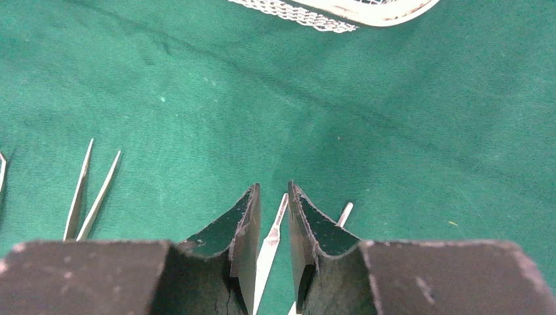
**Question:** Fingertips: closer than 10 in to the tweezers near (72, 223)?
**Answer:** Yep

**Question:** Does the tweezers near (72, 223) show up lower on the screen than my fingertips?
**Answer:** Yep

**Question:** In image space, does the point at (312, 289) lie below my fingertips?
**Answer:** Yep

